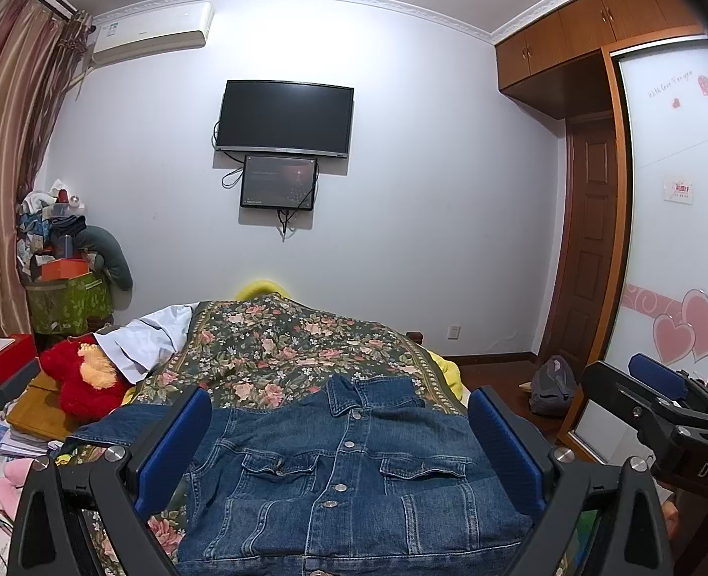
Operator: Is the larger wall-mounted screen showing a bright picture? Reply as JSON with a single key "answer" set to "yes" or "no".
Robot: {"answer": "no"}
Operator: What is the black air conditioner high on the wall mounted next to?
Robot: The air conditioner is white; it's beside the curtain.
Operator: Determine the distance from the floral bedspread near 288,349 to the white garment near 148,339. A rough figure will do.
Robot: approximately 43 centimeters
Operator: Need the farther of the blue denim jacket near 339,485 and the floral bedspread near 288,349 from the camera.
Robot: the floral bedspread
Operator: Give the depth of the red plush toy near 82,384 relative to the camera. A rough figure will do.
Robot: approximately 47 centimeters
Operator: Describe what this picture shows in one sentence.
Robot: A denim jacket is spread out on a bed with a floral cover in a bedroom, with dark screens on the far wall and robot grippers in the foreground.
